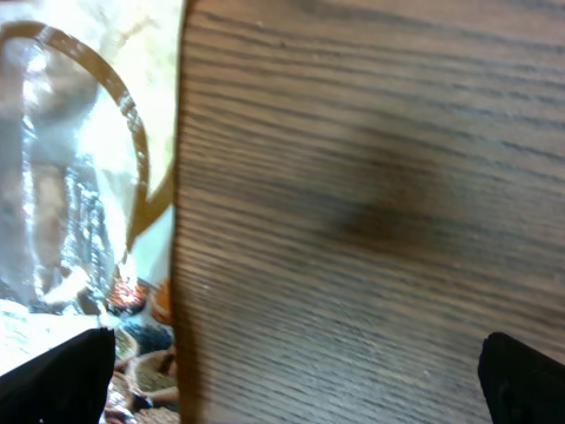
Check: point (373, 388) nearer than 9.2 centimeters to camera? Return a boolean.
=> False
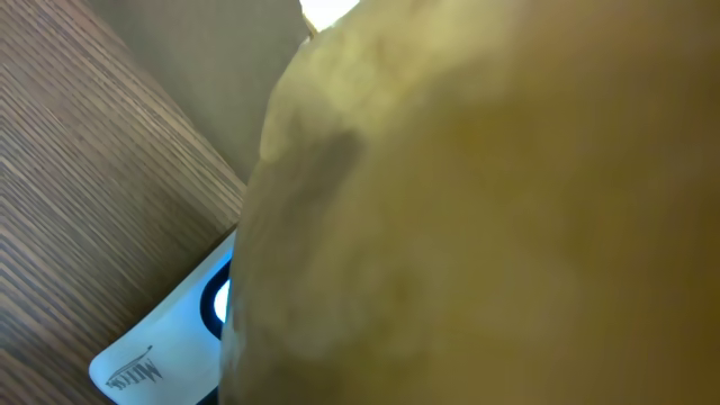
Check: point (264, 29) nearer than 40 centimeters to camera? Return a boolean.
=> True
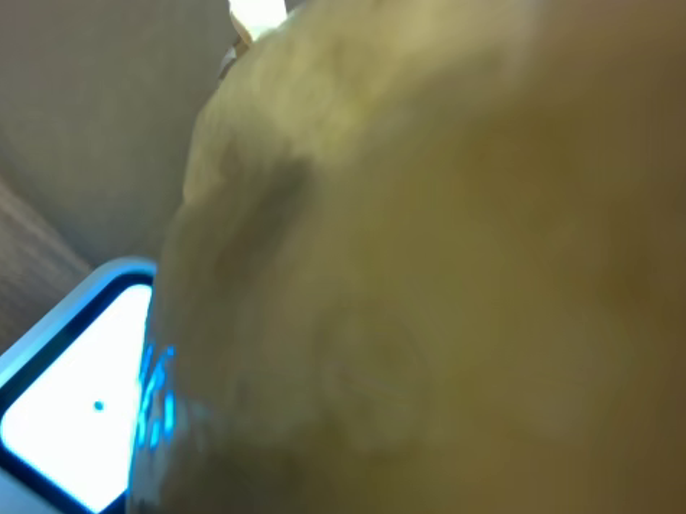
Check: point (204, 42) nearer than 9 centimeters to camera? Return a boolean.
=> False
